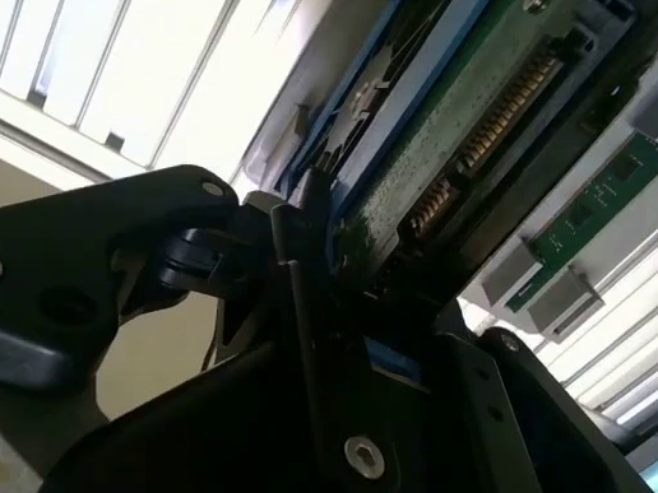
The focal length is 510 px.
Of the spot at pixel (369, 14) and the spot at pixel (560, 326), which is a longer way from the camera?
spot at pixel (560, 326)

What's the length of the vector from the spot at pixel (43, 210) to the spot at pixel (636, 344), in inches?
13.7

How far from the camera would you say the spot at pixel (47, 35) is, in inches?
9.0

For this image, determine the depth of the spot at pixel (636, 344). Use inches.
12.6

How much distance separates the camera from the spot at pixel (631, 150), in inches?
9.4

